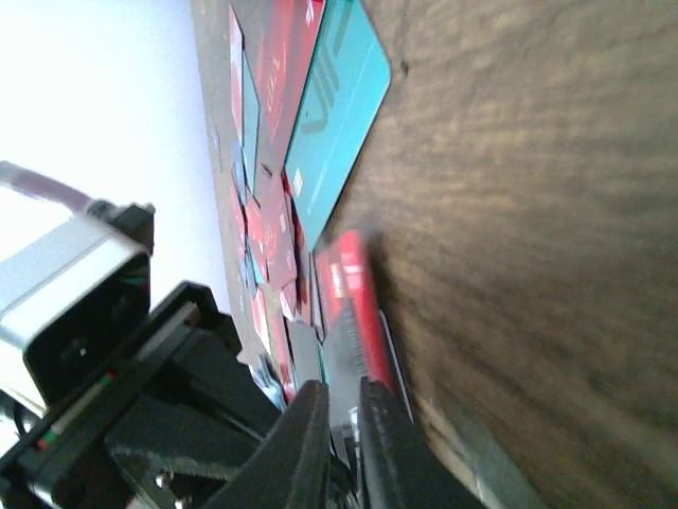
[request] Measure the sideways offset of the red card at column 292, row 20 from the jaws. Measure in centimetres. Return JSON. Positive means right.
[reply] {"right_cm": -1.9}
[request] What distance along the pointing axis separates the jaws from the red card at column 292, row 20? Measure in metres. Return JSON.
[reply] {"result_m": 0.096}
